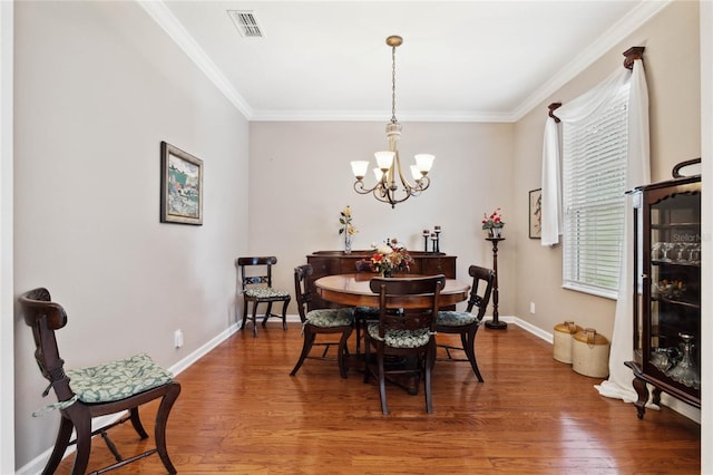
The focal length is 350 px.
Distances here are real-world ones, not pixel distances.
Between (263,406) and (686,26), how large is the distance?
3.74 metres

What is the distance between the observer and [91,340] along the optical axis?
2.00 metres

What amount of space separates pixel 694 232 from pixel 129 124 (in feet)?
11.6

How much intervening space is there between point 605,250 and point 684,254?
3.66 ft

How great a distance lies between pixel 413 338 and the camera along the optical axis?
7.89 feet

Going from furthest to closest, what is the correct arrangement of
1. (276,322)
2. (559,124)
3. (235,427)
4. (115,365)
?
(276,322), (559,124), (235,427), (115,365)

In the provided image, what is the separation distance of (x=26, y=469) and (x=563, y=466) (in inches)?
102

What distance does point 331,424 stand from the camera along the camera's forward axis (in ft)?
7.04

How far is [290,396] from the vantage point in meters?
2.50

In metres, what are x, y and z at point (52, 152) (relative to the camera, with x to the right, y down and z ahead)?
(-1.53, -0.43, 1.75)

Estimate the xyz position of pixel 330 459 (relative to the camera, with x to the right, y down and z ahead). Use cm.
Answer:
(-14, 116, 181)

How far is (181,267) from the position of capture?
296cm

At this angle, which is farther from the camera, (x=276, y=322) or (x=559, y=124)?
(x=276, y=322)

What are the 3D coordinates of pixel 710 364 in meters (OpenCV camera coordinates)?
(1.33, 0.47, 1.30)

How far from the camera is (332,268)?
4281mm

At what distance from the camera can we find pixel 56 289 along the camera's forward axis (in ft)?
5.83

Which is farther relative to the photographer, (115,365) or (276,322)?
(276,322)

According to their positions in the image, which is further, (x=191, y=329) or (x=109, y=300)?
(x=191, y=329)

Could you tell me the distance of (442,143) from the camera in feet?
15.4

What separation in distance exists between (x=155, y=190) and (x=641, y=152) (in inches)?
140

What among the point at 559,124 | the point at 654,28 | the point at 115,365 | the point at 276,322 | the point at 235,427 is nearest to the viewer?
the point at 115,365

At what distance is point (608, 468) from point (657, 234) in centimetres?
138

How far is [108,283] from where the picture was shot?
6.97 feet
